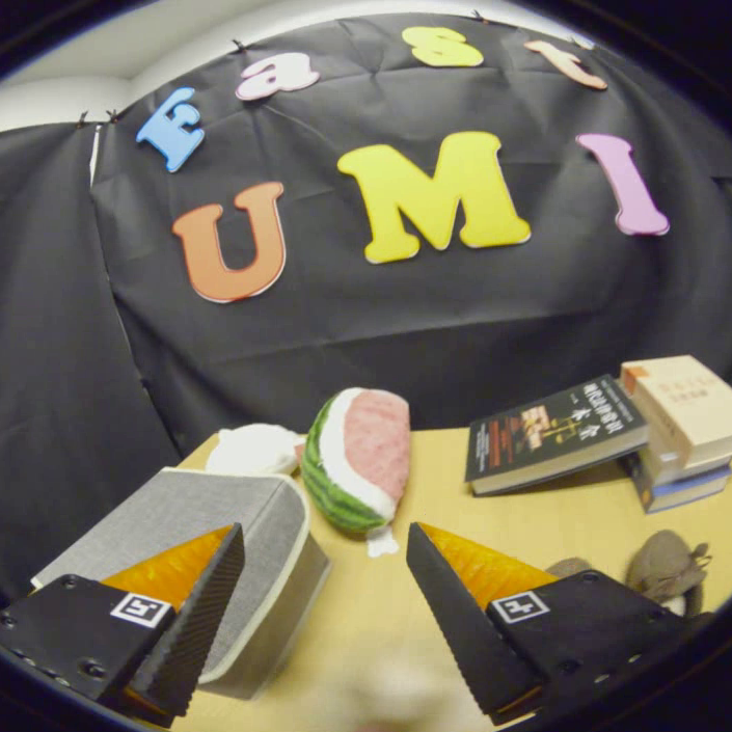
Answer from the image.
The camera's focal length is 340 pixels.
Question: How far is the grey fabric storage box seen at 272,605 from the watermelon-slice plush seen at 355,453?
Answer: 0.242 meters

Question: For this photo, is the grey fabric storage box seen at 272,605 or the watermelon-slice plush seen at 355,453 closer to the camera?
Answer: the grey fabric storage box

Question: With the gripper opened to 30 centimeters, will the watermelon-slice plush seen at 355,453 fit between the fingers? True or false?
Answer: true

